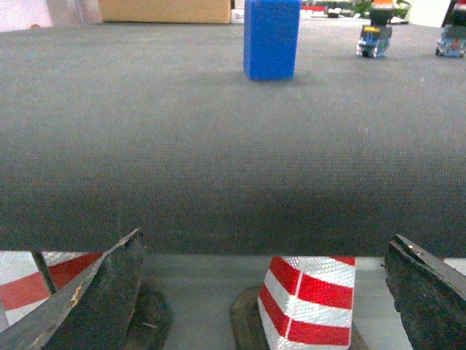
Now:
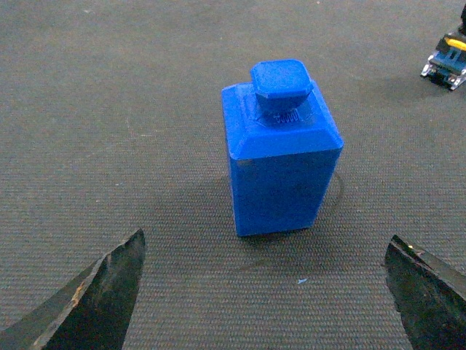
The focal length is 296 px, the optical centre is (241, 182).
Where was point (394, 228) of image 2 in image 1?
[339, 82]
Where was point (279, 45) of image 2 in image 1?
hidden
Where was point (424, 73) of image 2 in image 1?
[357, 53]
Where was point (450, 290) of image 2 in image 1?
on the gripper
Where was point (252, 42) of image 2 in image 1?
hidden
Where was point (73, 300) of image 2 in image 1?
on the gripper
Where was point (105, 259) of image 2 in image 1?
on the gripper
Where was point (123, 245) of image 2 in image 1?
on the gripper
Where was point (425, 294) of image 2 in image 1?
on the gripper
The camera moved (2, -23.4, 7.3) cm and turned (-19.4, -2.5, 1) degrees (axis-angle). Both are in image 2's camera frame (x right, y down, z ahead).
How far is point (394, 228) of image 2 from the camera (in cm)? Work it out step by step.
Match in image 1: (339, 82)
Lens distortion: small
With the camera's turn undone = (339, 82) rotated by (19.4, 2.5, -1) degrees = (373, -56)
Disparity in y = -56 - 228 = -284 px
Pixels from centre = -56 - 182 = -238 px
Depth = (focal length * move down - pixels from centre * move ahead) / disparity = (296 * (-23.4) - (-238) * 7.3) / (-284) = (-6926.4 - (-1737.4)) / (-284) = -5189 / (-284) = 18.3 cm
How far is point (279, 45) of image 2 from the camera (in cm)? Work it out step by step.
Match in image 1: hidden, so can't triangulate
Depth by eye ~ 32.2 cm
